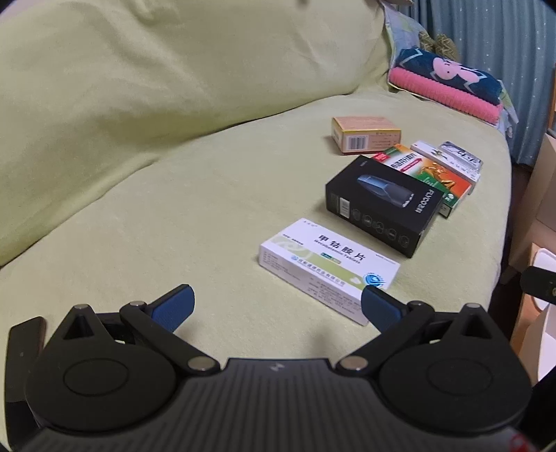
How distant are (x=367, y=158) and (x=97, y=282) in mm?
369

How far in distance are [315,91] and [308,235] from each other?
1.933 ft

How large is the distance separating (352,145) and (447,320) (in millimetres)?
369

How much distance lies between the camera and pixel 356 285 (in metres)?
0.211

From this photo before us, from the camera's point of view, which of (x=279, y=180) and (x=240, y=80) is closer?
(x=279, y=180)

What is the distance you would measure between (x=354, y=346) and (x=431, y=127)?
588mm

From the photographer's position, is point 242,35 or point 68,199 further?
point 242,35

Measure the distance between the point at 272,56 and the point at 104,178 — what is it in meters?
0.469

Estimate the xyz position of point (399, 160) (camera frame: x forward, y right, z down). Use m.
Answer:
(0.360, 0.181, -0.102)

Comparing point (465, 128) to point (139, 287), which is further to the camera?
point (465, 128)

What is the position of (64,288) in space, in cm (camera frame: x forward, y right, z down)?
(23.5, -26.8, 7.5)

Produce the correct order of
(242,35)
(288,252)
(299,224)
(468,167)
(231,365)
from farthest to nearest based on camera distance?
(242,35) > (468,167) > (299,224) > (288,252) > (231,365)

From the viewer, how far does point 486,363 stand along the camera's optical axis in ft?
0.152

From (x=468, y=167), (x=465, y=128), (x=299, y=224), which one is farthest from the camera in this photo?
(x=465, y=128)

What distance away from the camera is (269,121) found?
0.592m

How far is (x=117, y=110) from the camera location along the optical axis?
365 millimetres

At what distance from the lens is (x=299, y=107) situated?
2.220ft

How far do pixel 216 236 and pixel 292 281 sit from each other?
111 mm

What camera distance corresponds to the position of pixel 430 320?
0.264ft

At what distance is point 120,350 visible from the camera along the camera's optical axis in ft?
0.190

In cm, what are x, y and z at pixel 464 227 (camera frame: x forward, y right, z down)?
(28.6, 24.5, 0.1)

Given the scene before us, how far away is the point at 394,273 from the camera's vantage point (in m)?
0.226

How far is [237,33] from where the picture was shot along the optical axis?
18.12 inches
